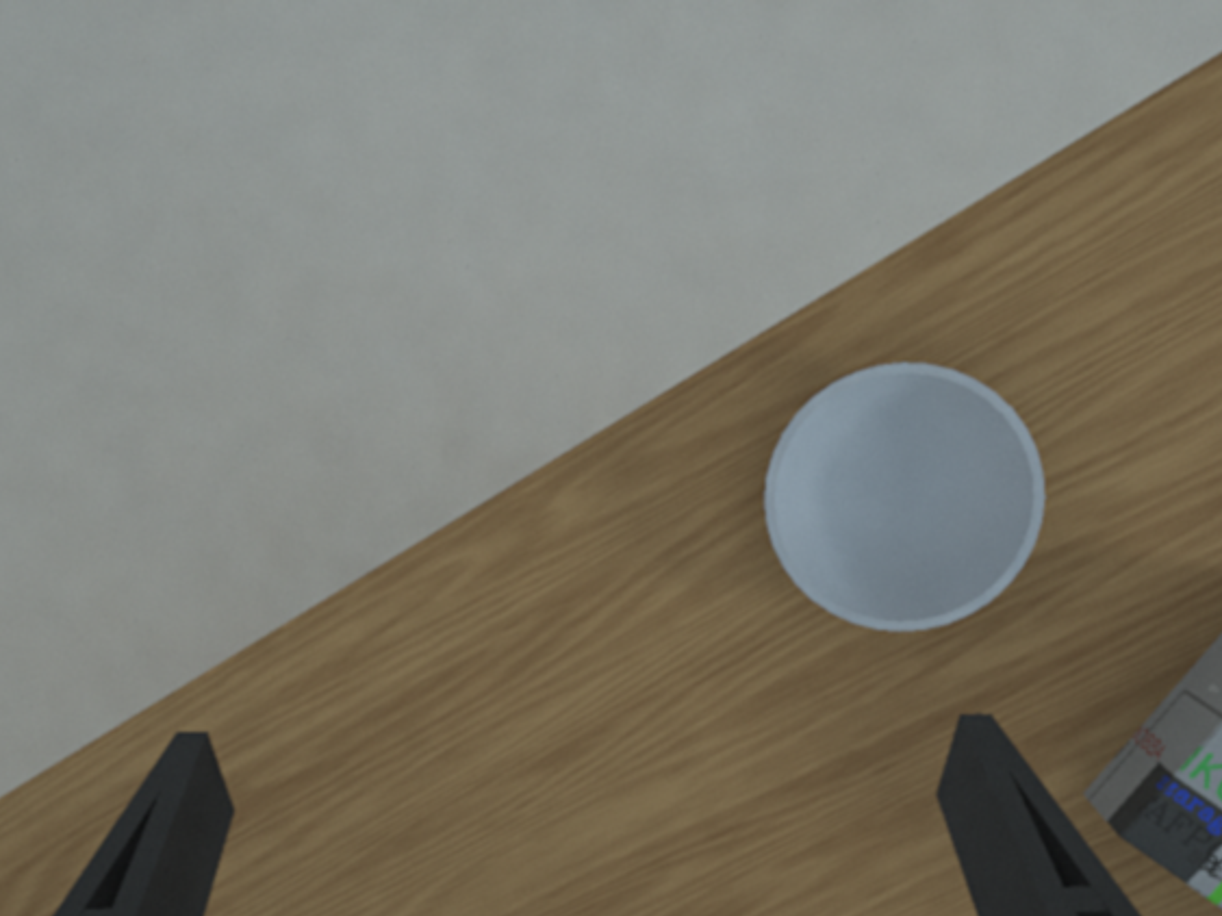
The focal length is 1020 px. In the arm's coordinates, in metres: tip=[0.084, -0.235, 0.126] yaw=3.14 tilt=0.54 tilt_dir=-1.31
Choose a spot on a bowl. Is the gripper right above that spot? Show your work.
Bowl: pixel (904, 495)
Going straight down, the gripper lands at: (680, 528)
Offset right in the picture ≈ 0.071 m
Offset up in the picture ≈ 0.011 m
Picture right, in the arm's axes = (cos(yaw), sin(yaw)) = (cos(3.14), sin(3.14)) = (-1.000, 0.002)
Picture up, in the arm's axes = (-sin(yaw), cos(yaw)) = (-0.002, -1.000)
Move = offset right * picture right + offset up * picture up = 0.071 * (-1.000, 0.002) + 0.011 * (-0.002, -1.000) = (-0.071, -0.011) m
Target = tip + move = (0.084, -0.235) + (-0.071, -0.011) = (0.013, -0.246) m
Length of the move = sqrt((-0.071)^2 + (-0.011)^2) = 0.072 m
Lined up (within 0.02 m)? 0.072 >= 0.02, so no
